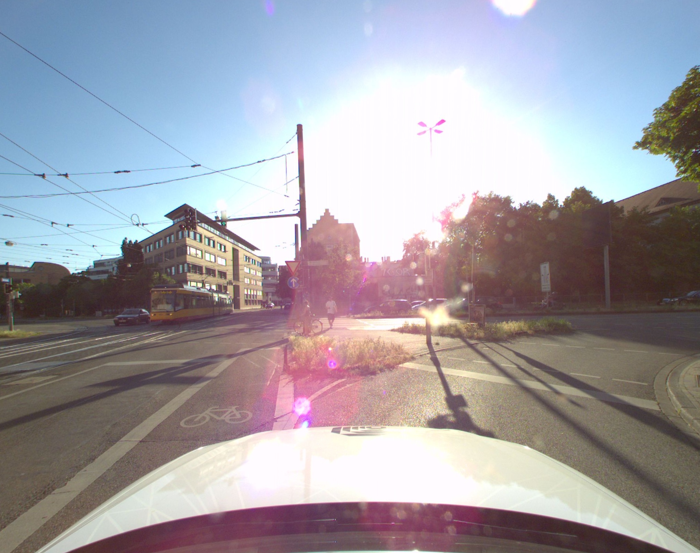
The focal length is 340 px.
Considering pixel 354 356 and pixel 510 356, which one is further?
pixel 510 356

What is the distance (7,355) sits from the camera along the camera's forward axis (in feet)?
37.3

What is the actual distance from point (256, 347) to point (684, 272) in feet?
142

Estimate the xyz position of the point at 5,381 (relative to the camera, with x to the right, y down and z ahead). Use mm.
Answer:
(-7233, 2188, 7000)

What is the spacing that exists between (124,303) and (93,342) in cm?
6052

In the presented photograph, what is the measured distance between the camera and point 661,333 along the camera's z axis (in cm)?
1246

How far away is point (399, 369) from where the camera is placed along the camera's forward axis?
7085 mm

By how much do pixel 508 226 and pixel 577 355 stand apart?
45.7 meters

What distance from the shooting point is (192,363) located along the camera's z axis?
345 inches

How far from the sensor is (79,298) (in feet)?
197

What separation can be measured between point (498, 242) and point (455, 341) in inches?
1751

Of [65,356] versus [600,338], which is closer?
[65,356]

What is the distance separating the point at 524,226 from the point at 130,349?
51839 millimetres

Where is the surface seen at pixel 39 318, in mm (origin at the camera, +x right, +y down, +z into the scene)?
(-62875, 8480, 68262)

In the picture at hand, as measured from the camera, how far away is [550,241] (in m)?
39.0

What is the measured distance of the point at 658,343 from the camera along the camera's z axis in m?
10.6

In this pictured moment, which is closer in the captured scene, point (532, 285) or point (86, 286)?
point (532, 285)

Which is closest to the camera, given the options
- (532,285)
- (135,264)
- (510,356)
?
(510,356)

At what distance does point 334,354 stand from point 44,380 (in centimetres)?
616

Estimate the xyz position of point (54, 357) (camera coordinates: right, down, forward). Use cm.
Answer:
(-912, 248, 1032)

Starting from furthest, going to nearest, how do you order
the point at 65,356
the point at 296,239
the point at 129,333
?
1. the point at 296,239
2. the point at 129,333
3. the point at 65,356

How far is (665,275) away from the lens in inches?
1370

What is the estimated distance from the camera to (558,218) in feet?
128
